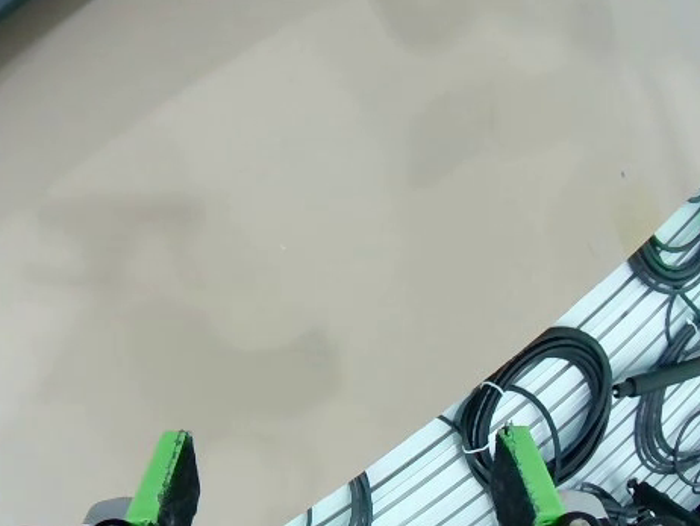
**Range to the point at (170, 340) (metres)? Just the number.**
0.274

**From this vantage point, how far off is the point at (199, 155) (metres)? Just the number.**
0.262

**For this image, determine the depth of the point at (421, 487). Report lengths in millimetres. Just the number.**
498

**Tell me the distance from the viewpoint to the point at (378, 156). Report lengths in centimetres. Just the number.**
28.6

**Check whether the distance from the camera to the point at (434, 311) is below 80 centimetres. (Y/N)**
Y

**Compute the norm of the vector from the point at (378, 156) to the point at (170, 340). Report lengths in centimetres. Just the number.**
14.6

